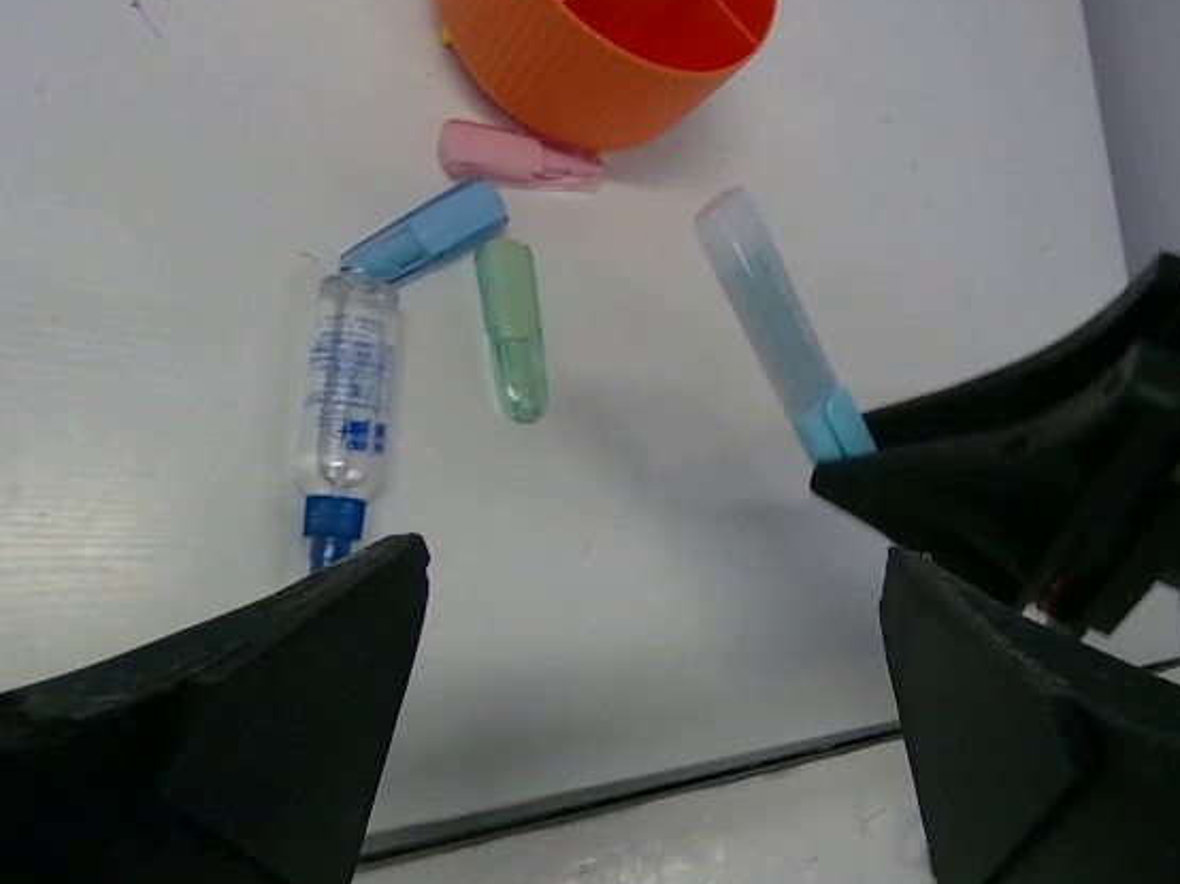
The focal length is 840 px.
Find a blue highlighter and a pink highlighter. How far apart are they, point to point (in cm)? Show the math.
Blue highlighter: pixel (427, 231), depth ≈ 37.2 cm
Pink highlighter: pixel (516, 156), depth ≈ 40.3 cm
Offset in the image plane ≈ 5.6 cm
Depth offset = 40.3 − 37.2 = 3.1 cm
Total distance = √(offset in the image plane² + depth offset²) = √(5.6² + 3.1²) = 6.4 cm
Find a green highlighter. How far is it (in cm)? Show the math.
Position in the image: (510, 326)
Edge pixels: (500, 237), (527, 423)
Size in the image = √((527 − 500)² + (423 − 237)²) = 188 px
Real size ≈ 8.8 cm
Distance from the camera = focal length × real size ÷ size in the image = 840 × 8.8 ÷ 188 = 39.3 cm
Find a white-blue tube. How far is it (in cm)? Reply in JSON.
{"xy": [348, 390], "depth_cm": 32.6}
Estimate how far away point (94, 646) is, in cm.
29.1
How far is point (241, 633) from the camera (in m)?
0.097
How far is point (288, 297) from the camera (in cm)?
34.7
